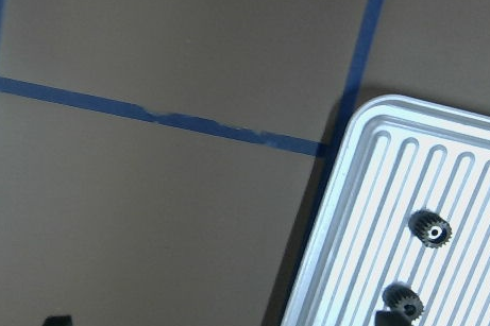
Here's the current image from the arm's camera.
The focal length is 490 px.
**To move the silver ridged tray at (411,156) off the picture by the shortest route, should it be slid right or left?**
Right.

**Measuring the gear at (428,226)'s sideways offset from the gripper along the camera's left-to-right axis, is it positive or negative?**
Positive.

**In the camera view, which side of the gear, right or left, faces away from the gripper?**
Right.

